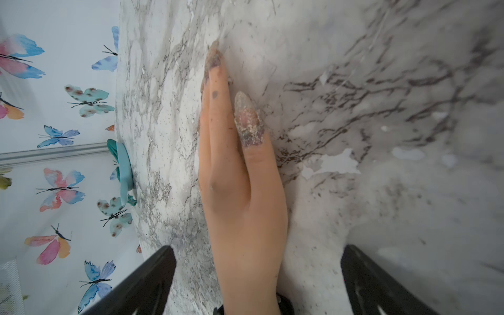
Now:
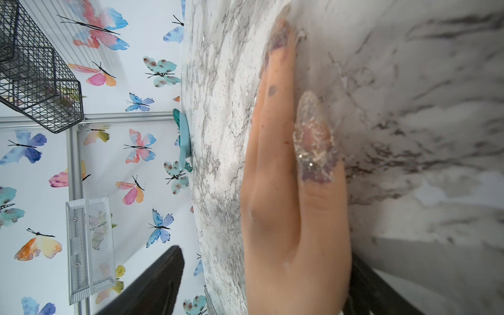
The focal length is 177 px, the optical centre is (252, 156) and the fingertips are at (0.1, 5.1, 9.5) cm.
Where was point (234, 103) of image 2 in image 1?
[181, 129]
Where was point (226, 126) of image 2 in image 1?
[175, 151]
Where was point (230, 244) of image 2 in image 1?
[190, 266]
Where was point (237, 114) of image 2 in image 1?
[185, 138]
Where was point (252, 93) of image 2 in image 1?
[197, 120]
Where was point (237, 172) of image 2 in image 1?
[190, 191]
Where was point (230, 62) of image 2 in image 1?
[174, 95]
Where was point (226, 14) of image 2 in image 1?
[166, 55]
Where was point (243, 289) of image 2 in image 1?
[208, 308]
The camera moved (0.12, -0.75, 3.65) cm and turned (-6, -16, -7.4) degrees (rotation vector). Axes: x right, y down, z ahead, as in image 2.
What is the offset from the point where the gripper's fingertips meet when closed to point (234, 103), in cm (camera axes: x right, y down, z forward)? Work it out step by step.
Same point in image 1: (181, 129)
Lens distortion: small
With the camera's turn undone = (181, 129) rotated by (6, 16, 7.4) degrees = (238, 107)
Shift in x = 238 - 234 = 4 px, too small to triangulate
Depth by eye: about 20.3 cm
Right of the camera: about -2.1 cm
Down from the camera: about -5.6 cm
Offset = (right, down, depth) - fingertips = (-2.1, -5.6, 20.3) - (0.1, 5.1, 9.5) = (-2.2, -10.7, 10.8) cm
Would the fingertips close on that exact spot? no
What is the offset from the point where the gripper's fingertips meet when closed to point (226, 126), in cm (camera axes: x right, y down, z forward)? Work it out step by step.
Same point in image 1: (175, 151)
Lens distortion: small
With the camera's turn undone = (175, 151) rotated by (6, 16, 7.4) degrees = (230, 127)
Shift in x = 230 - 226 = 4 px, too small to triangulate
Depth by eye: about 23.7 cm
Right of the camera: about -3.5 cm
Down from the camera: about -3.7 cm
Offset = (right, down, depth) - fingertips = (-3.5, -3.7, 23.7) - (0.1, 5.1, 9.5) = (-3.6, -8.8, 14.2) cm
Would the fingertips close on that exact spot? no
